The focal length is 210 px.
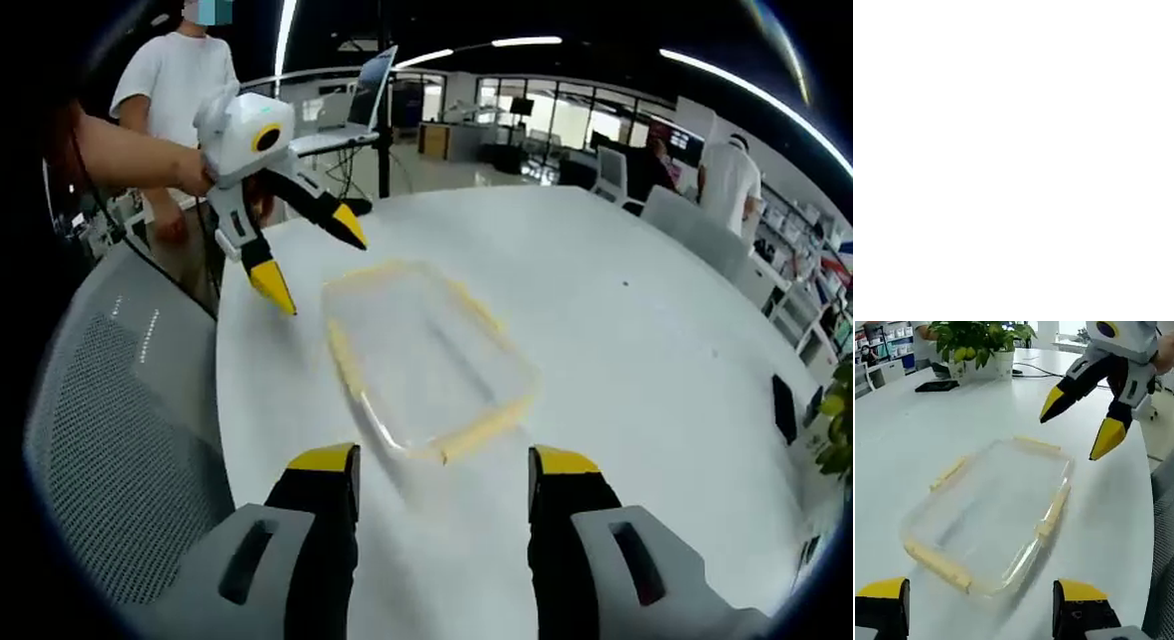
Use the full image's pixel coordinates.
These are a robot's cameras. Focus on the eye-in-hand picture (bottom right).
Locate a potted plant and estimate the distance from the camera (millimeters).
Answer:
(975, 333), 601 millimeters

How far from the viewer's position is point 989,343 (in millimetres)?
637

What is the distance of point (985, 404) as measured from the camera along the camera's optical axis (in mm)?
537

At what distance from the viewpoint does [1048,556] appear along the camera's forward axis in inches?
8.46

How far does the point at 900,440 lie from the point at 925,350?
1416 mm

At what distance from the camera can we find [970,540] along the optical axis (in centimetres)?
22.3

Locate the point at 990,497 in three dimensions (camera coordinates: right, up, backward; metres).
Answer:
(-0.031, -0.022, -0.274)

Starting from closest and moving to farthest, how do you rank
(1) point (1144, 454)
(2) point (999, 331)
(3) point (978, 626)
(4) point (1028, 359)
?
(3) point (978, 626) < (1) point (1144, 454) < (2) point (999, 331) < (4) point (1028, 359)

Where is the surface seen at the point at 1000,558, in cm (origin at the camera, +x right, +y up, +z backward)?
(-1.3, -7.9, -20.3)

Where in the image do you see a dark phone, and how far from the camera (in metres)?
(937,386), 0.691 metres

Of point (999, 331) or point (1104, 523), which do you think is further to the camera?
point (999, 331)

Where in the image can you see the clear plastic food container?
(992, 512)

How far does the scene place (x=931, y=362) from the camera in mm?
1364

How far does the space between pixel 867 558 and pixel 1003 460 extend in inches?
9.67

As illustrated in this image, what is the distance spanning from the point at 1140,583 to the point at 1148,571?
0.064 ft

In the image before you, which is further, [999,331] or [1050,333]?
[1050,333]

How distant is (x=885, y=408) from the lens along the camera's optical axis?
58.4 centimetres

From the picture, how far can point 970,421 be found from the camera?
45.5 cm

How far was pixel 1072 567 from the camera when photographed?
204 mm

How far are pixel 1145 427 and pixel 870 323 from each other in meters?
5.066
